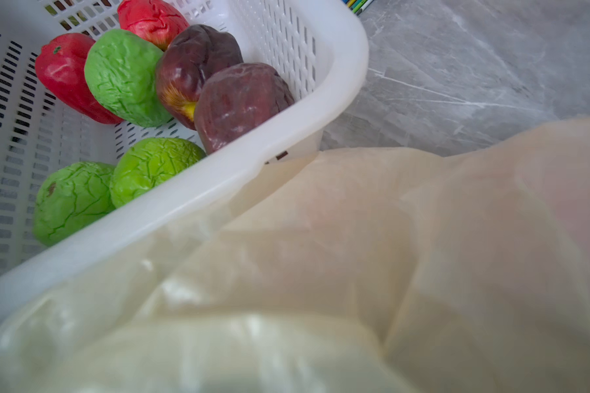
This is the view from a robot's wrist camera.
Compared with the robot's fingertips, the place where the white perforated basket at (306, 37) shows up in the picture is higher.
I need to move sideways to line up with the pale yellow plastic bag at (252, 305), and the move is 1.8 centimetres left.
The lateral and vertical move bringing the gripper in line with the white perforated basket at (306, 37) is 0.4 centimetres left and 10.5 centimetres up.
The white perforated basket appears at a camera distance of 11.3 centimetres.
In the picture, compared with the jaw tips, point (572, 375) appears lower.
